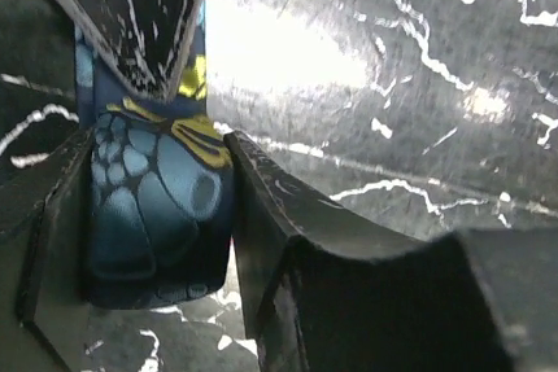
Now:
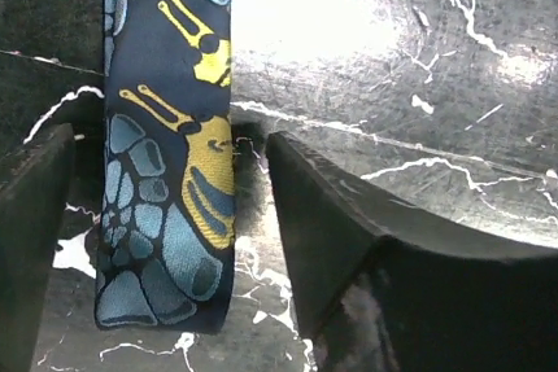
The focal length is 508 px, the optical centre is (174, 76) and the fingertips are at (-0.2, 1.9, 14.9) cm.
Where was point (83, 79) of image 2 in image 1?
[50, 99]
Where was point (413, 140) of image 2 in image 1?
[373, 163]
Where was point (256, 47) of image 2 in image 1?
[220, 70]
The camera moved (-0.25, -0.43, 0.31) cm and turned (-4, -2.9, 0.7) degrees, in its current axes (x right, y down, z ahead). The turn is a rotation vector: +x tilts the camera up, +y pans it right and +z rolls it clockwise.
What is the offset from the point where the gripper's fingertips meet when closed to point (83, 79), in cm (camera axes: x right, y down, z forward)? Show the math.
In image 1: (50, 99)
Lens distortion: small, but the point shifts too little to triangulate reliably
Depth: about 15.1 cm
Right of the camera = (x - centre x) * depth / focal length = (83 - 174) * 15.1 / 508 = -2.7 cm
Down from the camera = (y - centre y) * depth / focal length = (79 - 76) * 15.1 / 508 = 0.1 cm
Offset = (right, down, depth) - fingertips = (-2.7, 0.1, 15.1) - (-0.2, 1.9, 14.9) = (-2.5, -1.8, 0.2) cm
Between the fingers? maybe
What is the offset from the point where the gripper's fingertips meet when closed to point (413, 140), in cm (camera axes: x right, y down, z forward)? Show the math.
In image 1: (373, 163)
Lens distortion: small
Without the rotation = (373, 163) rotated by (4, 2.9, -0.7) degrees = (402, 126)
Parallax in y = 126 - 140 = -14 px
Pixels from centre = 126 - 76 = 50 px
Depth = (focal length * move down - pixels from centre * move ahead) / parallax = (508 * (-0.43) - 50 * 0.31) / (-14) = (-218.44 - 15.5) / (-14) = -233.94 / (-14) = 16.7 cm
Right of the camera = (x - centre x) * depth / focal length = (413 - 174) * 16.7 / 508 = 7.9 cm
Down from the camera = (y - centre y) * depth / focal length = (140 - 76) * 16.7 / 508 = 2.1 cm
Offset = (right, down, depth) - fingertips = (7.9, 2.1, 16.7) - (-0.2, 1.9, 14.9) = (8.1, 0.2, 1.8) cm
Between the fingers? no
